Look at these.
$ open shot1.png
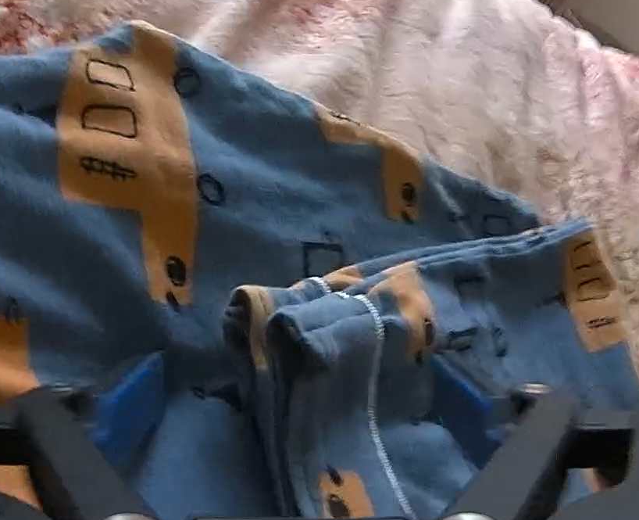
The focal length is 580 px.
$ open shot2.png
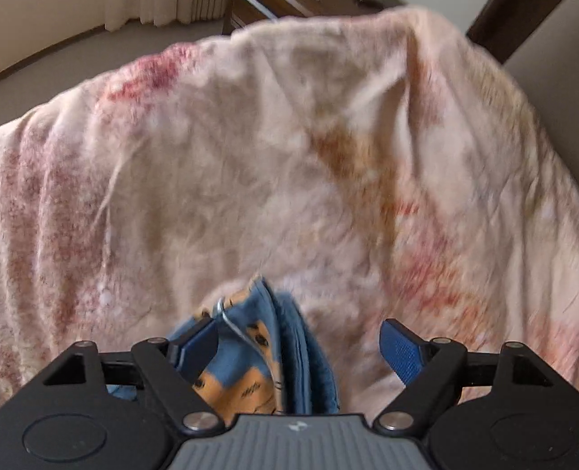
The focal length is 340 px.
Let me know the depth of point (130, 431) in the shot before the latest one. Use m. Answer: 0.110 metres
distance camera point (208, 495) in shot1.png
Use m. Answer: 0.128 metres
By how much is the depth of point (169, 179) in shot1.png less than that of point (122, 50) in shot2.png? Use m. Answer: 0.877 metres
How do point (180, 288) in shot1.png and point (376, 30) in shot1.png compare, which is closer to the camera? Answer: point (180, 288) in shot1.png
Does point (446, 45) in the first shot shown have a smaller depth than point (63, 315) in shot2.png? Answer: no
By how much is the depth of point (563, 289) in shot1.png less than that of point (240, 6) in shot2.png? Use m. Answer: 0.481 metres
